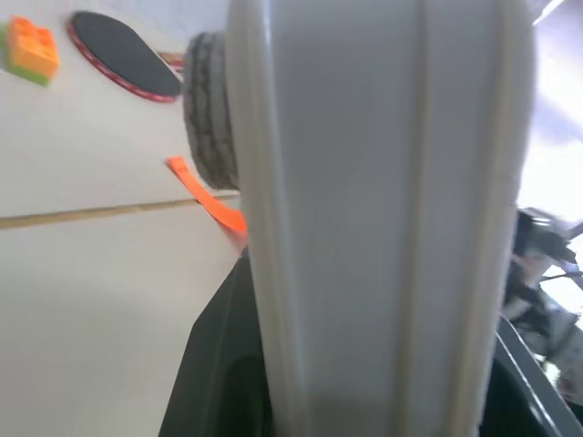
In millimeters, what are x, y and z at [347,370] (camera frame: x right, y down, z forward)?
(9, 25, 59)

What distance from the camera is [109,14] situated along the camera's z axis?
411mm

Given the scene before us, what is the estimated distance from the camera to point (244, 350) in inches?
2.32

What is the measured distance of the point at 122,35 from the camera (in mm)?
400

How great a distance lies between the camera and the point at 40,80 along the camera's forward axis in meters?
0.274

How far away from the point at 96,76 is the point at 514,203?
37.8 centimetres

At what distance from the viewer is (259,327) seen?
0.202 feet

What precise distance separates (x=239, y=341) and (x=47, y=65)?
31.0 cm

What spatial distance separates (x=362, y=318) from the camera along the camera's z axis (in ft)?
0.188

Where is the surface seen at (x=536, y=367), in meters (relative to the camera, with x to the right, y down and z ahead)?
(0.043, 0.026, 0.063)

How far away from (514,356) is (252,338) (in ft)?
0.154

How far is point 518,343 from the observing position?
0.066 meters

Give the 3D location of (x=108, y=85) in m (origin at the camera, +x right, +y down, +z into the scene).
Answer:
(-0.175, -0.130, 0.341)

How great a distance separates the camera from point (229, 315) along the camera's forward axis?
63 millimetres

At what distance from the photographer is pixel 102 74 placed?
0.343 meters

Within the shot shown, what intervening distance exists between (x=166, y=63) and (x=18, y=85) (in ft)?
0.694
